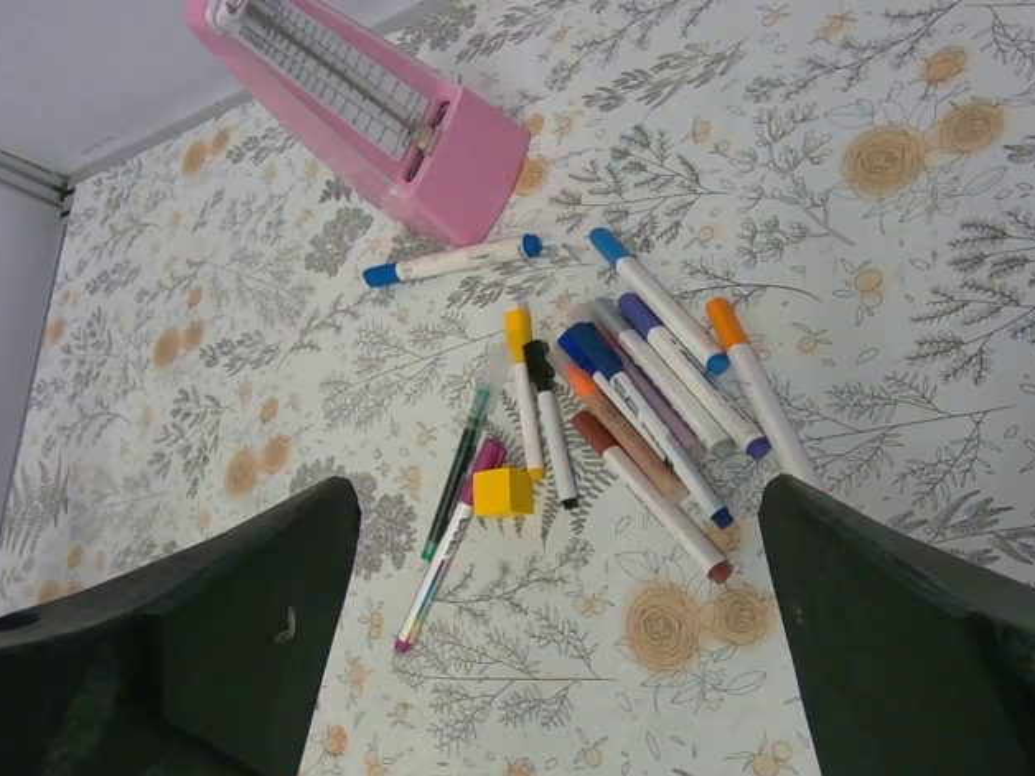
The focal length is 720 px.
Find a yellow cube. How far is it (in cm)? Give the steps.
Pixel: (505, 498)
Endpoints: (473, 492), (533, 492)
Apparent size = 533 − 473 = 60 px
Physical size ≈ 3.4 cm
Depth = focal length × physical size ÷ apparent size = 720 × 3.4 ÷ 60 = 40.8 cm
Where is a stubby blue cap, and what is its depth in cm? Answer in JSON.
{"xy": [378, 275], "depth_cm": 51.2}
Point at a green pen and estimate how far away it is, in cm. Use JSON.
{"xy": [495, 369], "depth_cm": 45.5}
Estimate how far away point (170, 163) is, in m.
0.73
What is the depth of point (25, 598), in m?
0.68
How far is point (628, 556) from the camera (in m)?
0.38
